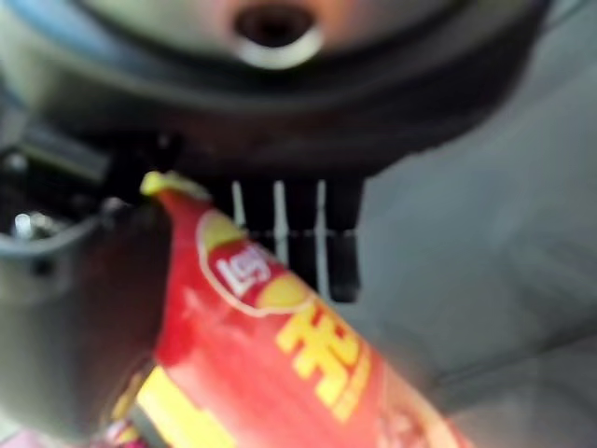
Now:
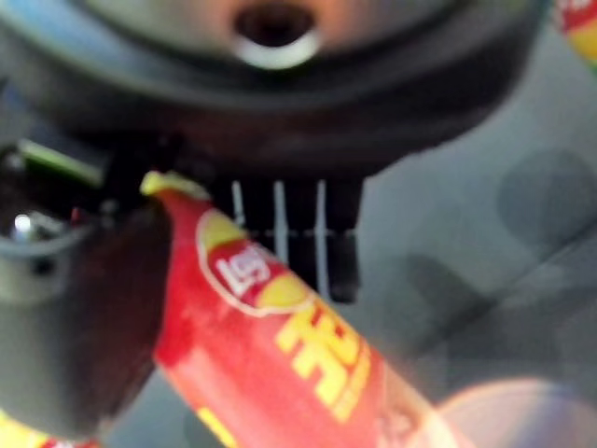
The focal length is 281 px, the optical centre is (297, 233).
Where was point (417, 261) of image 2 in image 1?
[568, 242]
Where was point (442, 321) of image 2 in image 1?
[583, 312]
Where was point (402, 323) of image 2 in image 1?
[530, 306]
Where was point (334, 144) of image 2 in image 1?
on the gripper
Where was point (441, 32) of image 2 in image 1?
on the gripper
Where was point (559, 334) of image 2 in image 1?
out of view
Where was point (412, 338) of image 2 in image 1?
[539, 324]
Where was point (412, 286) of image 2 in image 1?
[555, 268]
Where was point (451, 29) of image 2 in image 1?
on the gripper
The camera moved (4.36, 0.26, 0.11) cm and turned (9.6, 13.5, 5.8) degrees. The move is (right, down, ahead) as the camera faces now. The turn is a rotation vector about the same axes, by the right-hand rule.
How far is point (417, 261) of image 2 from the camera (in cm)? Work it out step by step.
Same point in image 1: (568, 242)
Lens distortion: small
With the camera's turn undone = (568, 242) rotated by (-9.6, -13.5, -5.8) degrees = (466, 264)
Parallax in x = 466 - 417 = 49 px
Pixels from centre = 466 - 297 = 169 px
Depth = (focal length × move right - pixels from centre × move ahead) / parallax = (281 × 4.36 - 169 × 0.11) / 49 = (1225.16 - 18.59) / 49 = 1206.57 / 49 = 24.6 cm
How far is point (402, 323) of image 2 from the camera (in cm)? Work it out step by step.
Same point in image 1: (530, 306)
Lens distortion: small
With the camera's turn undone = (530, 306) rotated by (-9.6, -13.5, -5.8) degrees = (450, 325)
Parallax in x = 450 - 402 = 48 px
Pixels from centre = 450 - 297 = 153 px
Depth = (focal length × move right - pixels from centre × move ahead) / parallax = (281 × 4.36 - 153 × 0.11) / 48 = (1225.16 - 16.83) / 48 = 1208.33 / 48 = 25.2 cm
